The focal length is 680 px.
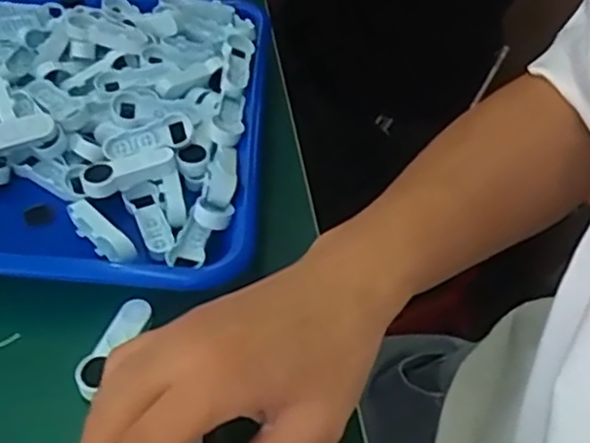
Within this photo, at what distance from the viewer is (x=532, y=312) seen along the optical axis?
1.338 feet

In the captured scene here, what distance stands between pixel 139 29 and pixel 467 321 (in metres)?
0.28

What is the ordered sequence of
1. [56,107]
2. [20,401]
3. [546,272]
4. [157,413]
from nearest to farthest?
[157,413] < [20,401] < [56,107] < [546,272]

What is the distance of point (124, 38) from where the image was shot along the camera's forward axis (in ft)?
1.35

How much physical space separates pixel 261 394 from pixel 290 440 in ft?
0.08

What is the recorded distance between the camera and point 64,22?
0.41 meters

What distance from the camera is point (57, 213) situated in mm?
365

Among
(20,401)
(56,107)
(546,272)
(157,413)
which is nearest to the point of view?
(157,413)

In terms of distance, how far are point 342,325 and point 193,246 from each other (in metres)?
0.13

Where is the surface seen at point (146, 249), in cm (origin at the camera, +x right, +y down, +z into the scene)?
(-7.5, 1.4, 34.1)

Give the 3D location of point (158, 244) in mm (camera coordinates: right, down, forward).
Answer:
(-71, 12, 350)

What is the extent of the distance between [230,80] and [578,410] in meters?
0.26

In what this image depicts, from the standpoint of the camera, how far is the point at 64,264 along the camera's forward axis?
0.31m

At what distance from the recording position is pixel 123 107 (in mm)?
384

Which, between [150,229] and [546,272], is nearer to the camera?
[150,229]

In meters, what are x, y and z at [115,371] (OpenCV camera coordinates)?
(-0.069, 0.058, 0.258)

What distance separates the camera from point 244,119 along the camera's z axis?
1.267ft

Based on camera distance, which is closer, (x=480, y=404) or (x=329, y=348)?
(x=329, y=348)

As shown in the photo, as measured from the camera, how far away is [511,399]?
33.8 centimetres

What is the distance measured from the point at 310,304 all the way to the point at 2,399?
7.36 inches

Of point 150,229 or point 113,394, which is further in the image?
point 150,229

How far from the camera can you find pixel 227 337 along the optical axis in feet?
0.79

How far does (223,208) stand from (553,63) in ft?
0.60
